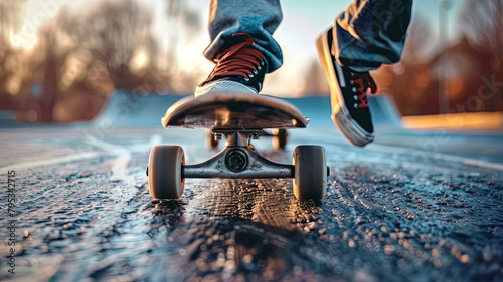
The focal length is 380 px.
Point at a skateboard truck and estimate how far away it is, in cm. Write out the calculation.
Location: (238, 160)
Opposite edges: (183, 166), (294, 166)
Size in the image = 294 - 183 = 111 px
Actual size ≈ 14.2 cm
Depth = focal length × actual size / size in the image = 380 × 14.2 / 111 = 48.6 cm
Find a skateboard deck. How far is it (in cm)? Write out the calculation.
Location: (233, 112)
Opposite edges: (166, 111), (308, 118)
Size in the image = √((308 - 166)² + (118 - 111)²) = 142 px
Actual size ≈ 16.7 cm
Depth = focal length × actual size / size in the image = 380 × 16.7 / 142 = 44.7 cm
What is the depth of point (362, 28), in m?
0.611
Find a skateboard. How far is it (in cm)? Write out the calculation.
Location: (237, 146)
Opposite edges: (155, 146), (324, 150)
Size in the image = √((324 - 155)² + (150 - 146)²) = 169 px
Actual size ≈ 21.2 cm
Depth = focal length × actual size / size in the image = 380 × 21.2 / 169 = 47.7 cm
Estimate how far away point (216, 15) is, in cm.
63.9
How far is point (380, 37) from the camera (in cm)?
61.7
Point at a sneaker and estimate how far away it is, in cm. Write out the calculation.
Location: (347, 94)
Opposite edges: (324, 33), (365, 144)
Size in the image = √((365 - 324)² + (144 - 33)²) = 118 px
Actual size ≈ 21.5 cm
Depth = focal length × actual size / size in the image = 380 × 21.5 / 118 = 69.2 cm
